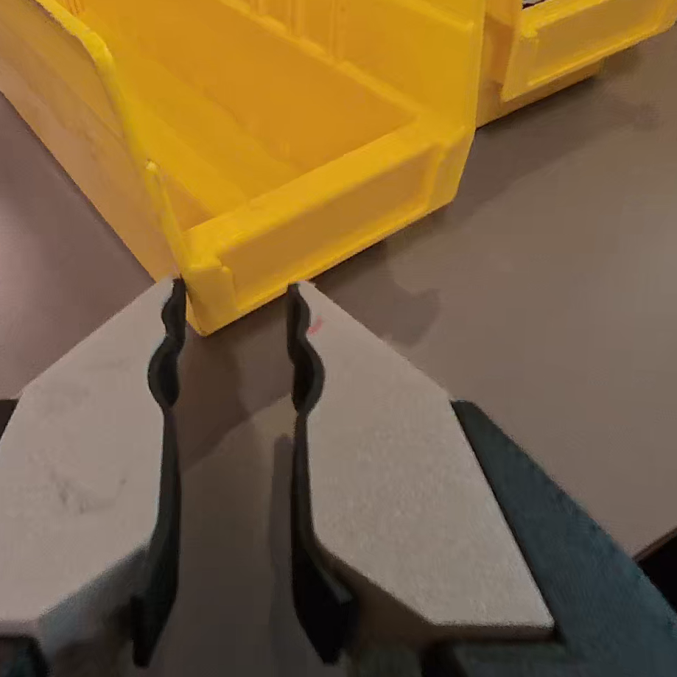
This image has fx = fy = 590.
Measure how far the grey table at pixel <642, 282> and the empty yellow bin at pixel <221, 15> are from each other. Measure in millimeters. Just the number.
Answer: 184
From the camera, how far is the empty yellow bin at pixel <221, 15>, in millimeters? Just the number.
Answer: 232
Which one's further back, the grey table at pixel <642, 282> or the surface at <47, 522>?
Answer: grey table at pixel <642, 282>
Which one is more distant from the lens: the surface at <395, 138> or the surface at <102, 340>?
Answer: surface at <395, 138>
